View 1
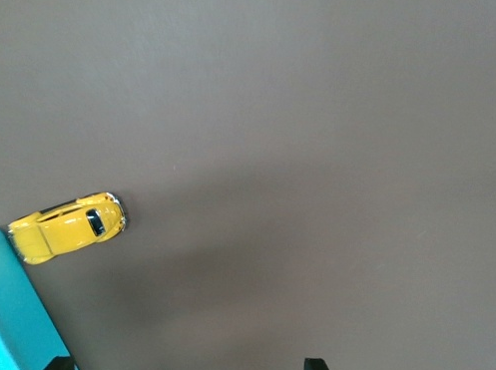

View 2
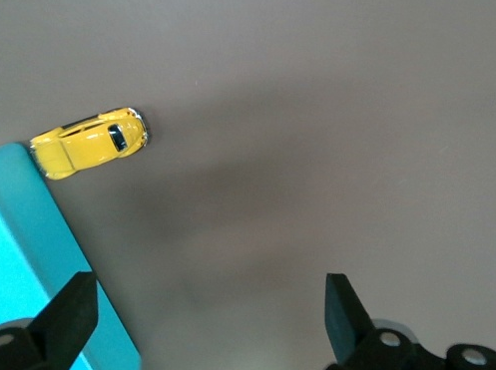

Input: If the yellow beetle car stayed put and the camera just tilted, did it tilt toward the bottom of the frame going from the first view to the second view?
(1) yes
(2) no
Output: (1)
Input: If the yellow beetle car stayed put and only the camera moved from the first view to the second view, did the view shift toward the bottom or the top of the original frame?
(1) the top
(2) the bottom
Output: (2)
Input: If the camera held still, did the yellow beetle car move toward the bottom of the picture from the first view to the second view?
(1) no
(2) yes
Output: (1)
